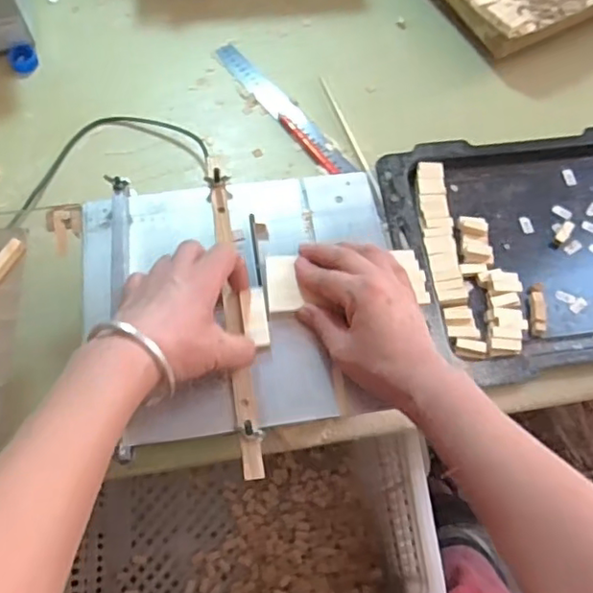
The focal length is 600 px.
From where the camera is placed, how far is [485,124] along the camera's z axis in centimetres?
69.6

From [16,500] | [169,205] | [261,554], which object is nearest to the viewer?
[16,500]

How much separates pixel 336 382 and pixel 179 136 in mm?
373

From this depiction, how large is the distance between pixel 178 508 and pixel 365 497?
10.86 inches

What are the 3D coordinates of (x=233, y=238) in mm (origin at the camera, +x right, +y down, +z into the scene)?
(-57, -53, 537)

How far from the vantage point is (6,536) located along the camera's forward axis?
27.8 centimetres

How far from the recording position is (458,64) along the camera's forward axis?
2.438 feet

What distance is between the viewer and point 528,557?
0.34 m

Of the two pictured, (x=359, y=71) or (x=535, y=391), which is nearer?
(x=535, y=391)

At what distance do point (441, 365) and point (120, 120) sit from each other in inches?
19.33

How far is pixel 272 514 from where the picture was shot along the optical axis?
898mm

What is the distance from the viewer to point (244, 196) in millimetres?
556

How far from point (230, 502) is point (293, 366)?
1.552 feet

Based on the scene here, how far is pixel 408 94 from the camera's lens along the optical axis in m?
0.73

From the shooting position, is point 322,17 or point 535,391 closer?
point 535,391

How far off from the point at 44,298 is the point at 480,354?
40.2 cm

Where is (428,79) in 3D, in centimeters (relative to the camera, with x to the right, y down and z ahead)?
(16.3, -26.8, 73.4)

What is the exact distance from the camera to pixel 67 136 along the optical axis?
0.69m

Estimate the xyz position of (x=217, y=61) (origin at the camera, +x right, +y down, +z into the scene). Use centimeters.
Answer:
(-9.9, -29.4, 73.9)

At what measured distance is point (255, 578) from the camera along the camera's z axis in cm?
84.1

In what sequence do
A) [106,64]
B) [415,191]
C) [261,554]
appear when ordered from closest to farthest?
1. [415,191]
2. [106,64]
3. [261,554]

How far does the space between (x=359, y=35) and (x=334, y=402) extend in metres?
0.52
